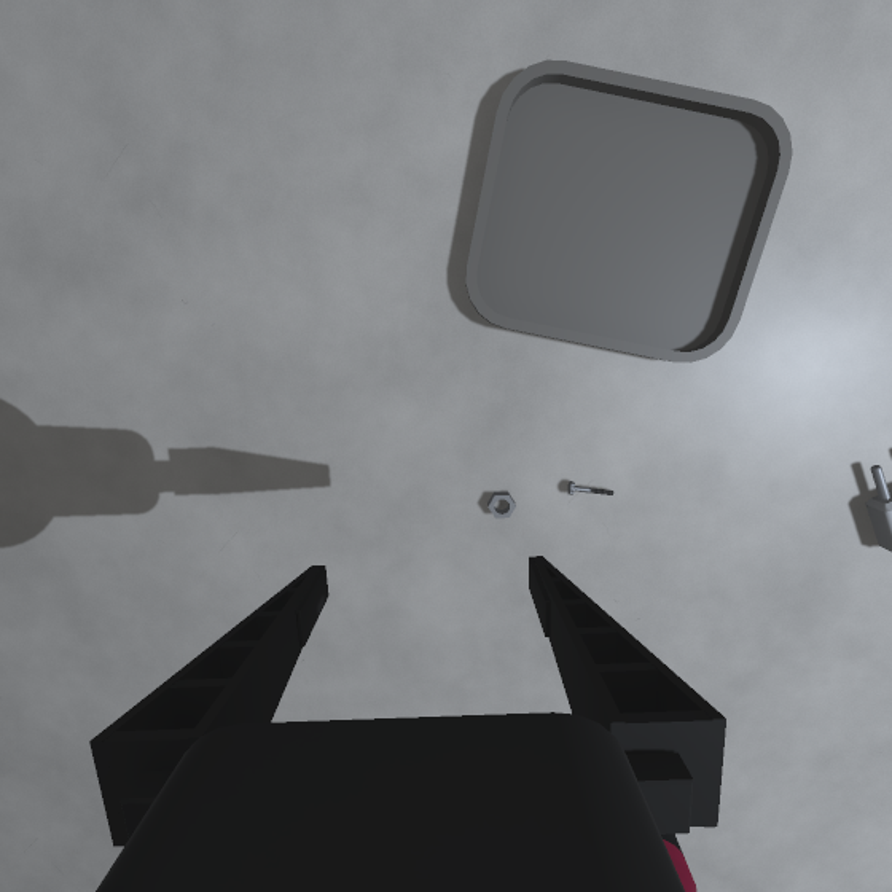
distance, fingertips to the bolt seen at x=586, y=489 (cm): 12.8
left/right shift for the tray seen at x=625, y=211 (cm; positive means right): +8.8
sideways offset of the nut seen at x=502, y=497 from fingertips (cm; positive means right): +3.5
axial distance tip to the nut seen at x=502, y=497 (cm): 10.0
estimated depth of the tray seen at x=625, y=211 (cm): 22.4
